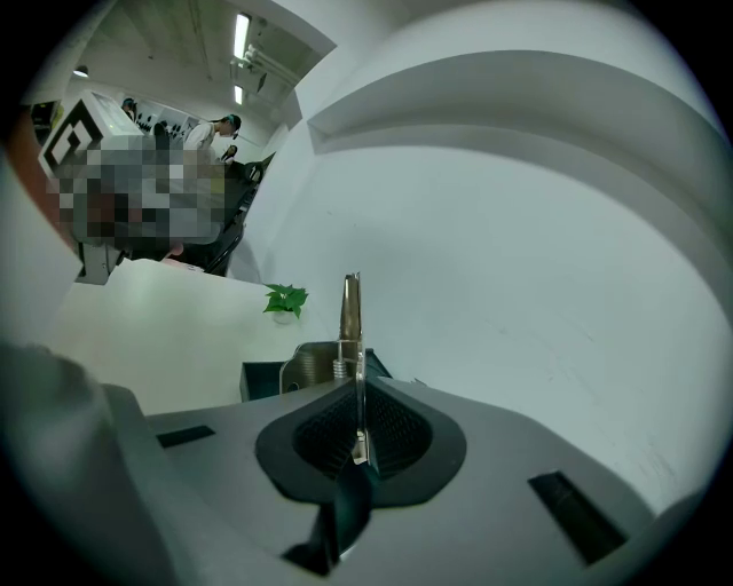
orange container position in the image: orange container not visible
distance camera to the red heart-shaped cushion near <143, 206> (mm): not found
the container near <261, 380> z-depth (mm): 231
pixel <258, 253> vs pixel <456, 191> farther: pixel <258, 253>
